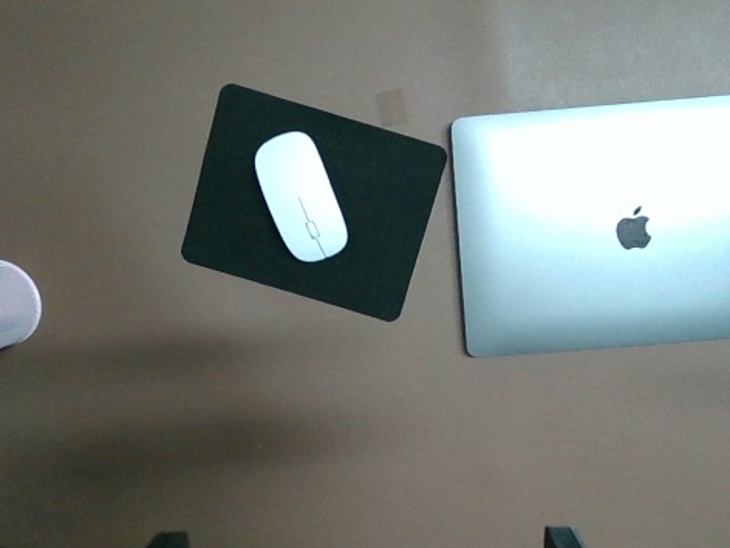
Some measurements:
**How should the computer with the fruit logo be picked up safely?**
Keep it closed and level, supporting it firmly from both sides without squeezing the lid hard.

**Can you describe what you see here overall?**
A white mouse rests on a dark, tilted mouse pad on a brown surface, with a closed silver laptop bearing an Apple logo to its right. A pale, rounded object is partly visible at the left edge, and two dark gripper tips show at the bottom.

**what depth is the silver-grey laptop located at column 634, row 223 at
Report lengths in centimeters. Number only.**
51

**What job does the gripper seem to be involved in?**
It may be about to pick up or arrange the desk items, though nothing is being held yet and the exact task isn't clear.

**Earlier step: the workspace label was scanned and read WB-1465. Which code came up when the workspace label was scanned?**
WB-1465

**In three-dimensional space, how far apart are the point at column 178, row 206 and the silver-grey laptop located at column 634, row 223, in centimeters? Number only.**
40

